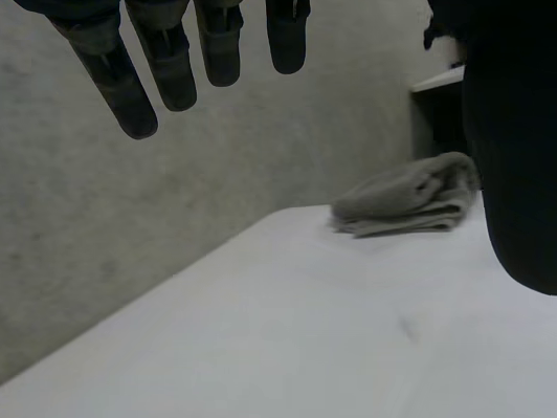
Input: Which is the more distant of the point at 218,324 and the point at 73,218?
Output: The point at 73,218
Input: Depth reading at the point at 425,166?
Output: ~24.8 inches
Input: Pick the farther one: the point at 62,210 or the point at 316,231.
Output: The point at 316,231
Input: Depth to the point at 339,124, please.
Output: ~50.2 inches
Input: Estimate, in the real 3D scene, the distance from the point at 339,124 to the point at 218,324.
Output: ~35.0 inches
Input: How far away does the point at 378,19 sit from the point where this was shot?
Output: ~59.6 inches
